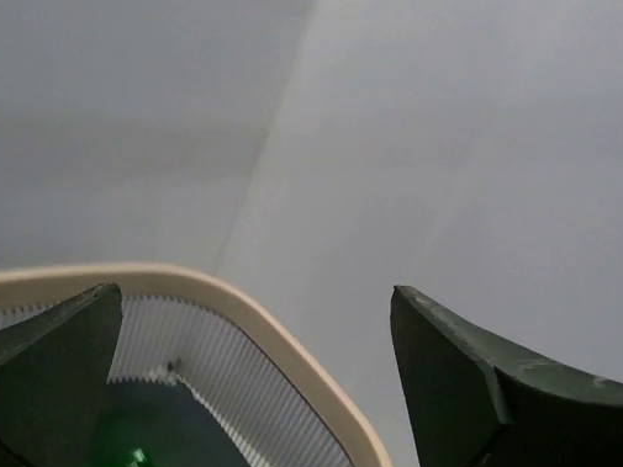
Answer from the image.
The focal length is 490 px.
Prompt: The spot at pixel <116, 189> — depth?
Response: Around 477 millimetres.

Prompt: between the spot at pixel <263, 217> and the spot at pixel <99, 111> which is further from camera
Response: The spot at pixel <263, 217>.

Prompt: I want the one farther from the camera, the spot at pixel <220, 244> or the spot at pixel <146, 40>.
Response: The spot at pixel <220, 244>.

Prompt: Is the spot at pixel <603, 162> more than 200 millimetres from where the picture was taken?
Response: Yes.

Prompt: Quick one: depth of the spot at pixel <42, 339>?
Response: Around 95 millimetres.

